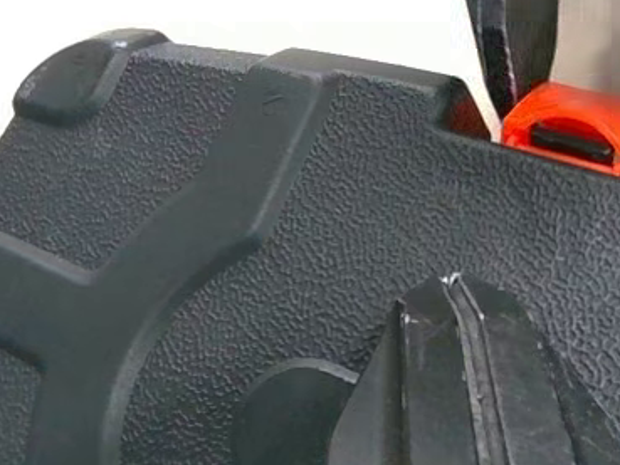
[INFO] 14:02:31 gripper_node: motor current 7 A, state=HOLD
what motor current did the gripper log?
The gripper node logged a motor current of 7 A.

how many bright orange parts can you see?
One

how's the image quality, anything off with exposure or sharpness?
The background at the top left is blown out to white, and the image looks a bit soft and over-processed.

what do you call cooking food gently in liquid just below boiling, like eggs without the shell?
Poaching

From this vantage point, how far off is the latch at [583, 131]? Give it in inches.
4.8 inches

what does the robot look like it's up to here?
Reaching toward a black textured plastic case

